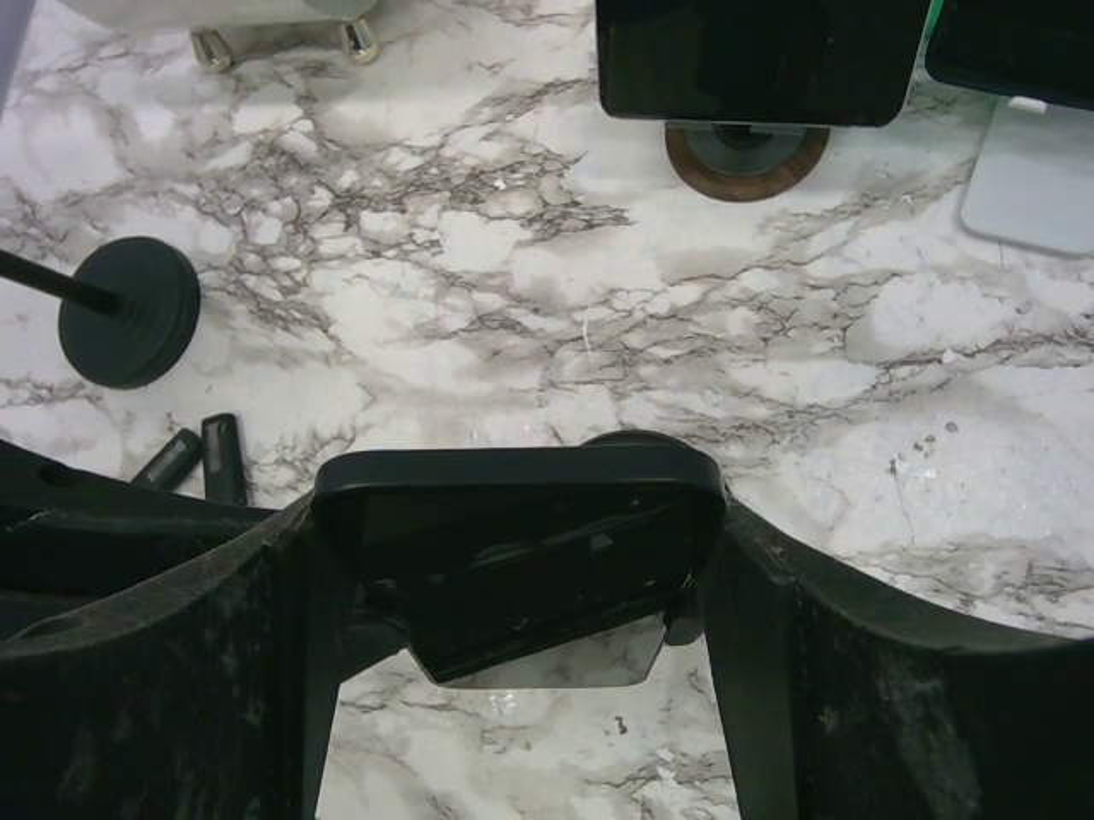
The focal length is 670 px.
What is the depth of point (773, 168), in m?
0.381
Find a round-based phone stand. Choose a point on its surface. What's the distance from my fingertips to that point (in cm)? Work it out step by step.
Where the fingertips would meet: pixel (525, 502), depth: about 14.9 cm
Round-based phone stand: pixel (735, 163), depth: about 38.5 cm
Ahead = object depth - fingertip depth = 38.5 - 14.9 = 23.6 cm
Right of the fingertips: about 11.2 cm
Down from the fingertips: about -16.5 cm
Distance = sqrt(ahead^2 + right^2 + down^2) = sqrt(23.6^2 + 11.2^2 + (-16.5)^2) = 30.9 cm
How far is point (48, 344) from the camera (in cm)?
50.2
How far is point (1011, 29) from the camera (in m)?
0.295
